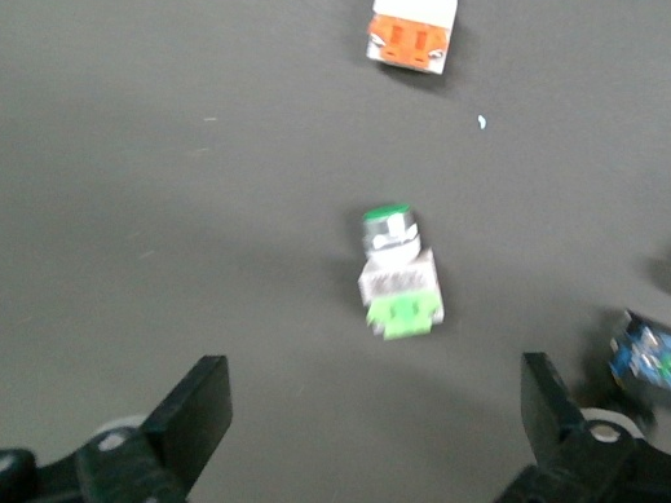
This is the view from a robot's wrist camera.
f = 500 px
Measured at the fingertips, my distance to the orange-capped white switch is 162 mm.
